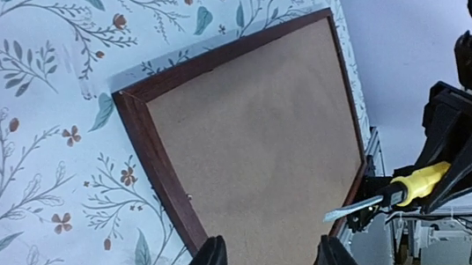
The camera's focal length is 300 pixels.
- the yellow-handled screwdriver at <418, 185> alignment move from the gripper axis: 9.6cm to the right, then 4.0cm down.
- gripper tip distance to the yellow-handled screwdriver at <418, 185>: 12.6cm.
